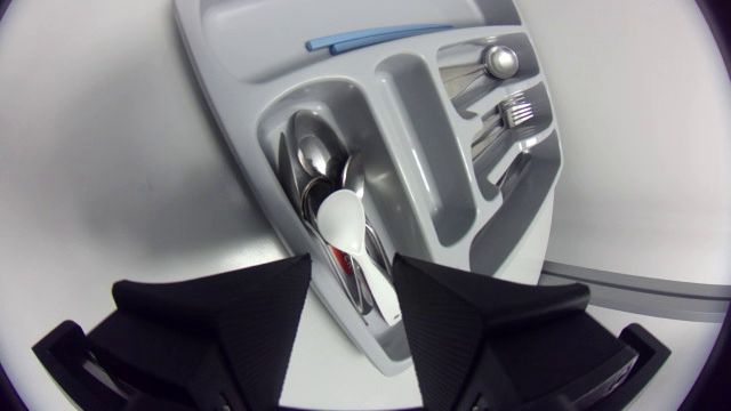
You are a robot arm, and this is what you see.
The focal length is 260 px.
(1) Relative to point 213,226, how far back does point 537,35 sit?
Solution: Roughly 25.3cm farther from the camera.
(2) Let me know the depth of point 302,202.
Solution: Somewhere near 12.3cm.
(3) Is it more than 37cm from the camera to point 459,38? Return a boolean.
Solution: false
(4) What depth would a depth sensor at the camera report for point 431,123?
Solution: 16.2cm.
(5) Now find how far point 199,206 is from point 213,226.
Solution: Around 1.3cm, point to point.
